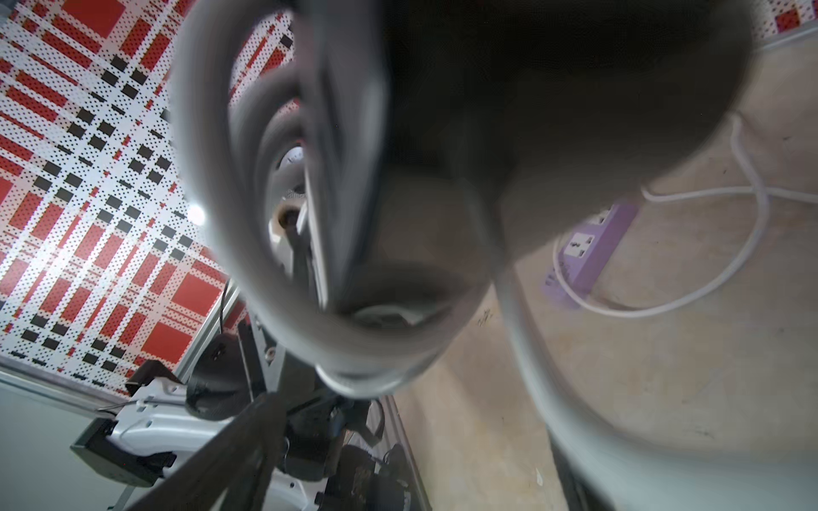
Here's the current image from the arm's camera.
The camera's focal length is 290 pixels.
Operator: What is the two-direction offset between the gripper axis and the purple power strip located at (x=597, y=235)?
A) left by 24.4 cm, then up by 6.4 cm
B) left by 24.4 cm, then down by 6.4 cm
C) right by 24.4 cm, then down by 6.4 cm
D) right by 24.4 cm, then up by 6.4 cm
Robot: C
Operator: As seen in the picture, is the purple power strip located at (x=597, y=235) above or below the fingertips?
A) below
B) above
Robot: B
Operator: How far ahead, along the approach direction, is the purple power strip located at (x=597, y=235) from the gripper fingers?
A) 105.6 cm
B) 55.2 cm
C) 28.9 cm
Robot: C
